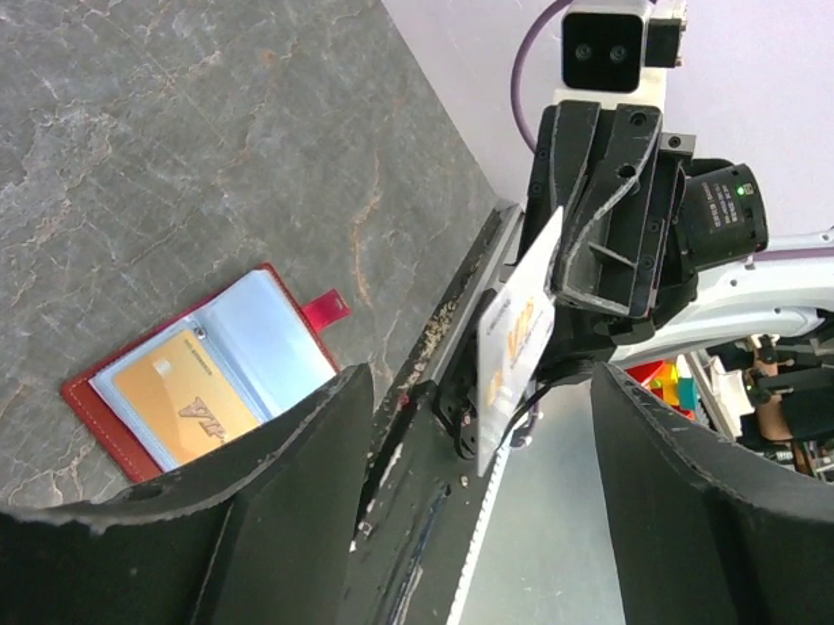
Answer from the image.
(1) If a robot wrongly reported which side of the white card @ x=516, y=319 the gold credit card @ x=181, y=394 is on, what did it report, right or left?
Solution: Right
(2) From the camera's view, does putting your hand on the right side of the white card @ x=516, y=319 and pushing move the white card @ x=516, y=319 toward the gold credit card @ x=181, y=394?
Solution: Yes
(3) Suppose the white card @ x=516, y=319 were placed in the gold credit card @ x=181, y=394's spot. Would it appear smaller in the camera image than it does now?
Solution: Yes
